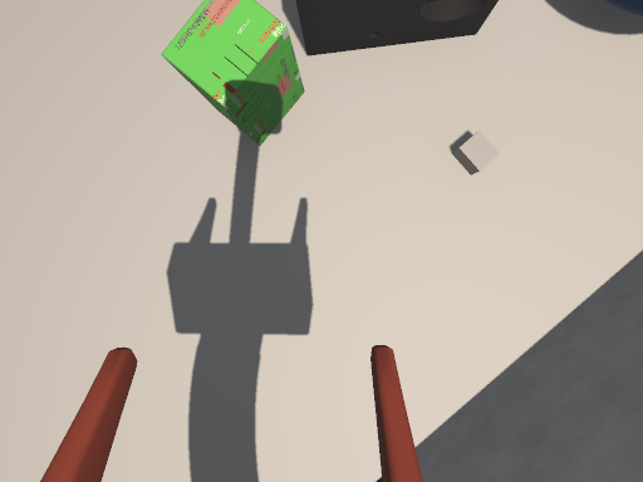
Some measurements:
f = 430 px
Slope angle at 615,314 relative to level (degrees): 90 deg
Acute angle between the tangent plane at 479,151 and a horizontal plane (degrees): 0 deg
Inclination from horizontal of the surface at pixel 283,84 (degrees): 90 deg
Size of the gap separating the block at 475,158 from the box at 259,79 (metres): 0.142 metres
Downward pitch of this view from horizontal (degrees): 87 deg
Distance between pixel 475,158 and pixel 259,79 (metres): 0.187 metres
